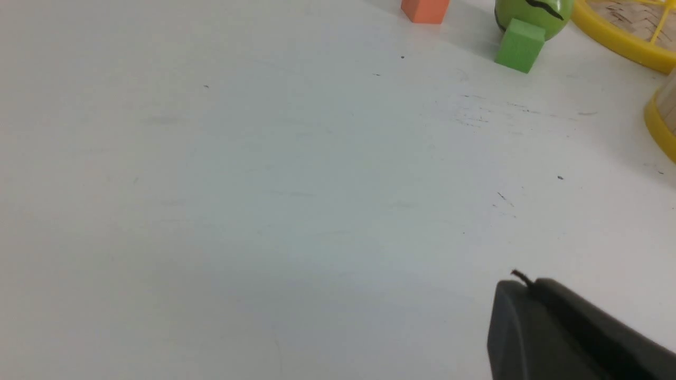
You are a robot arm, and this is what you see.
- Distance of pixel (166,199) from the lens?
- I'd estimate 25.6 centimetres.
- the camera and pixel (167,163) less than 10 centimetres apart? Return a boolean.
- False
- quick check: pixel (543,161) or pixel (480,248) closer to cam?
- I'd say pixel (480,248).
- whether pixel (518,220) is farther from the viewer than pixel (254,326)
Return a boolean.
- True
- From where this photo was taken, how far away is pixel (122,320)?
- It's about 20.4 centimetres away.
